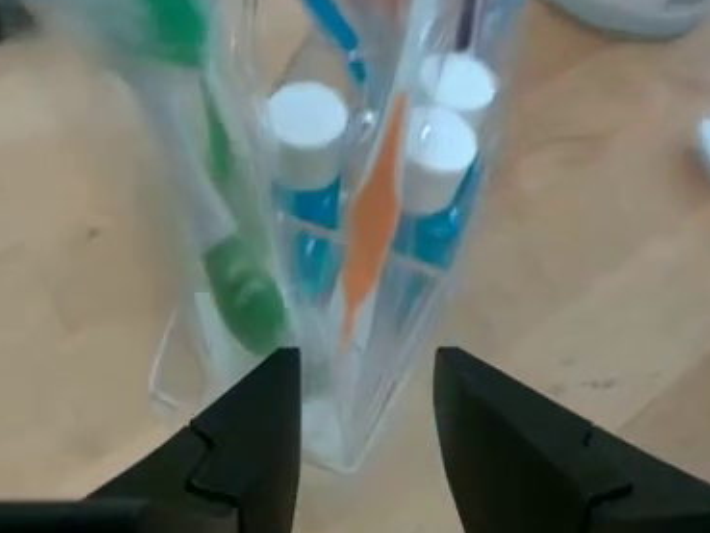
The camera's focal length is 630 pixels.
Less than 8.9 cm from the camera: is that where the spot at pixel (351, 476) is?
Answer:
no
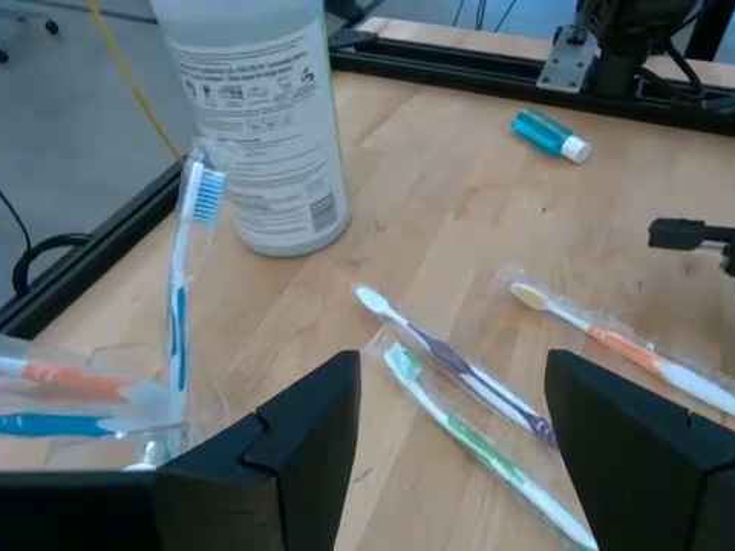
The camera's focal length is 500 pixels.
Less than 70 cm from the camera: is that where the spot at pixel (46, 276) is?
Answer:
yes
